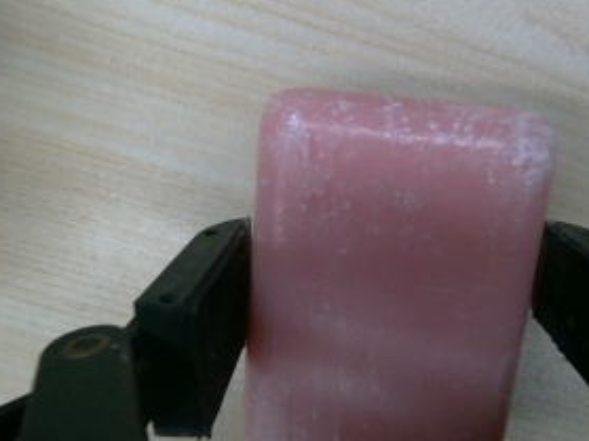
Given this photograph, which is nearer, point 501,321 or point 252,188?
point 501,321

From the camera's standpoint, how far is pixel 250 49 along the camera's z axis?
0.356 ft

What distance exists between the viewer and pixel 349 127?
70 millimetres

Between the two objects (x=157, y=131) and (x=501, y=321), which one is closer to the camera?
(x=501, y=321)

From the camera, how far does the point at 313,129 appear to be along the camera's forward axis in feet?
0.233

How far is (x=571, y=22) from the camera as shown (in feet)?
0.305

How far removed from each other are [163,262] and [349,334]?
6.3cm

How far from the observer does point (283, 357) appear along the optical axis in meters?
0.080

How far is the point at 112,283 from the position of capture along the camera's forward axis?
0.415ft

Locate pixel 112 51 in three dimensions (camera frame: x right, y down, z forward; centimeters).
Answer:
(-4.3, -4.0, 11.5)

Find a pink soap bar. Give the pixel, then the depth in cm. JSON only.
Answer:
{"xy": [393, 285], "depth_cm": 7.3}

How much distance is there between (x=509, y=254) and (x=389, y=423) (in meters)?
0.036

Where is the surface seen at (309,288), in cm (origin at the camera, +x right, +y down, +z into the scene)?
(0.3, 1.1, 7.6)

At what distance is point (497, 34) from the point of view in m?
0.097

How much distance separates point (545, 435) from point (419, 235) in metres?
0.081

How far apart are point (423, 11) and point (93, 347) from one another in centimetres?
9.1

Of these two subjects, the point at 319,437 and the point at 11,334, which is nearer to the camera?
the point at 319,437

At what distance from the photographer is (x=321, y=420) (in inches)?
3.15
